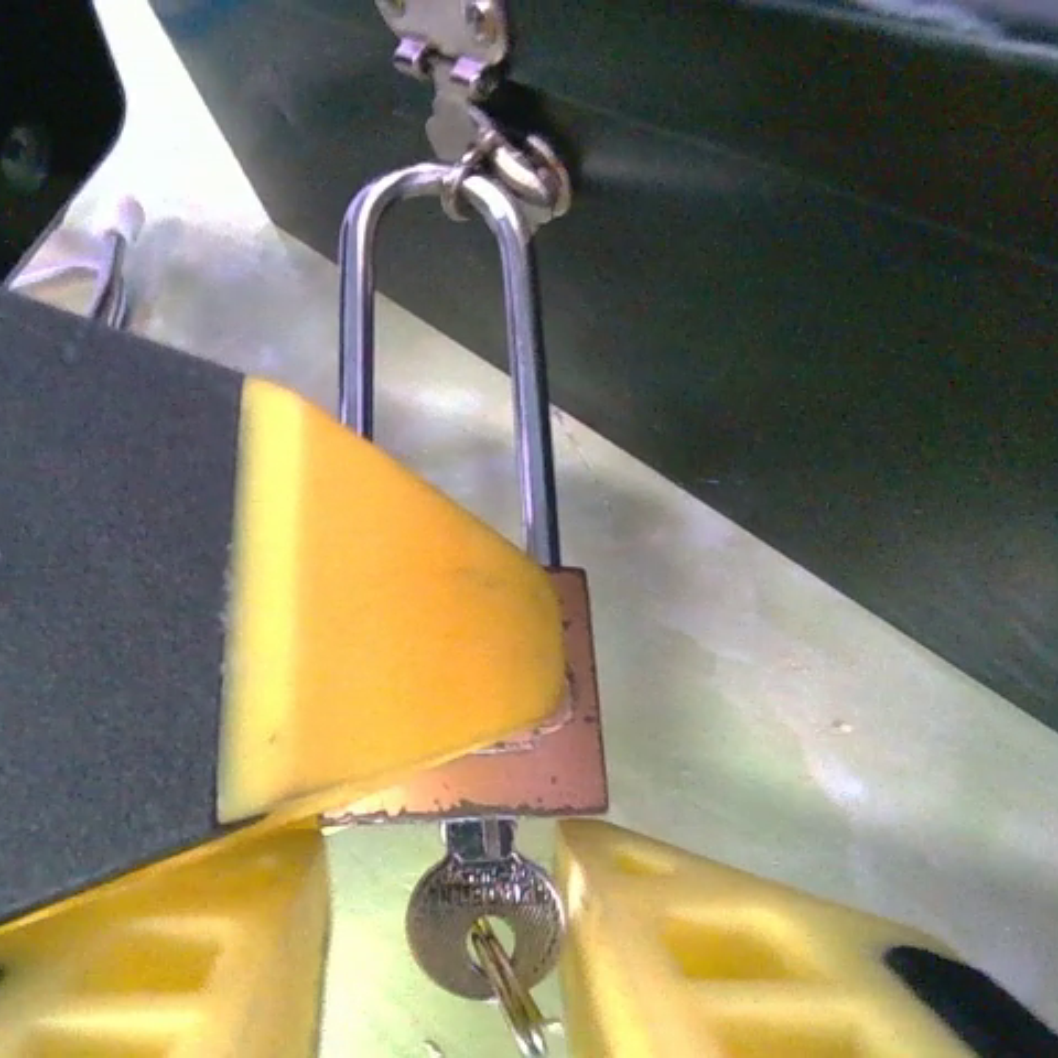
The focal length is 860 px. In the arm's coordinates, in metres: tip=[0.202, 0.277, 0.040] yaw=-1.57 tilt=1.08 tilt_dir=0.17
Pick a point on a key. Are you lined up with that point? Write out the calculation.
Key: at (479, 913)
Going straight down, the gripper lands at: (441, 866)
Offset right in the image ≈ 0.004 m
Offset up in the image ≈ -0.005 m
Image right, in the arm's axes = (cos(yaw), sin(yaw)) = (cos(-1.57), sin(-1.57)) = (0.001, -1.000)
Image up, in the arm's axes = (-sin(yaw), cos(yaw)) = (1.000, 0.001)
Move = offset right × image right + offset up × image up = 0.004 × (0.001, -1.000) + (-0.005) × (1.000, 0.001) = (-0.005, -0.004) m
New position = tip + move = (0.202, 0.277) + (-0.005, -0.004) = (0.197, 0.273) m
Distance to move = √((-0.005)² + (-0.004)²) = 0.006 m
Lined up (within 0.02 m)? 0.006 < 0.02, so yes
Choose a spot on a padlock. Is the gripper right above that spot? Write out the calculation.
Padlock: at (578, 717)
Going straight down, the gripper lands at: (441, 866)
Offset right in the image ≈ 0.018 m
Offset up in the image ≈ 0.009 m
Image right, in the arm's axes = (cos(yaw), sin(yaw)) = (cos(-1.57), sin(-1.57)) = (0.001, -1.000)
Image up, in the arm's axes = (-sin(yaw), cos(yaw)) = (1.000, 0.001)
Move = offset right × image right + offset up × image up = 0.018 × (0.001, -1.000) + 0.009 × (1.000, 0.001) = (0.009, -0.018) m
New position = tip + move = (0.202, 0.277) + (0.009, -0.018) = (0.211, 0.259) m
Distance to move = √(0.009² + (-0.018)²) = 0.02012 m
Lined up (within 0.02 m)? 0.02012 ≥ 0.02, so no
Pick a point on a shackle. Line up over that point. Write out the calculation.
Shackle: at (536, 373)
Going straight down, the gripper lands at: (441, 866)
Offset right in the image ≈ 0.020 m
Offset up in the image ≈ 0.046 m
Image right, in the arm's axes = (cos(yaw), sin(yaw)) = (cos(-1.57), sin(-1.57)) = (0.001, -1.000)
Image up, in the arm's axes = (-sin(yaw), cos(yaw)) = (1.000, 0.001)
Move = offset right × image right + offset up × image up = 0.020 × (0.001, -1.000) + 0.046 × (1.000, 0.001) = (0.046, -0.020) m
New position = tip + move = (0.202, 0.277) + (0.046, -0.020) = (0.248, 0.257) m
Distance to move = √(0.046² + (-0.020)²) = 0.050 m
Lined up before moving (within 0.02 m)? 0.050 ≥ 0.02, so no
